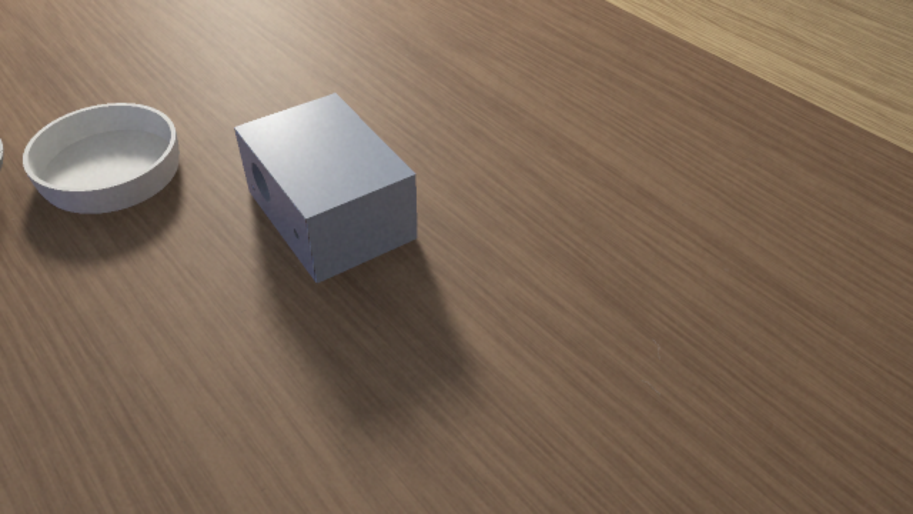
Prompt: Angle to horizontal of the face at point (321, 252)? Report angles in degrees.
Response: ~90 degrees

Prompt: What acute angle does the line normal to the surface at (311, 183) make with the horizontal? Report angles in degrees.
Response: ~90 degrees

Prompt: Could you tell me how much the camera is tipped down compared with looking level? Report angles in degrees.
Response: ~46 degrees

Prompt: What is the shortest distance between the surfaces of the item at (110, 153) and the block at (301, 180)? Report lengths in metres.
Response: ~0.057 m

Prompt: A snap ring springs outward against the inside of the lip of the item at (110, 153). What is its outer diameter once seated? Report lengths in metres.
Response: ~0.097 m

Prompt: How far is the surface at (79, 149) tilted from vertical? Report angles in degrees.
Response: ~89 degrees

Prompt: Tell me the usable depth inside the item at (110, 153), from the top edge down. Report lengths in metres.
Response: ~0.021 m

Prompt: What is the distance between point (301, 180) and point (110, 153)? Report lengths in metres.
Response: ~0.195 m

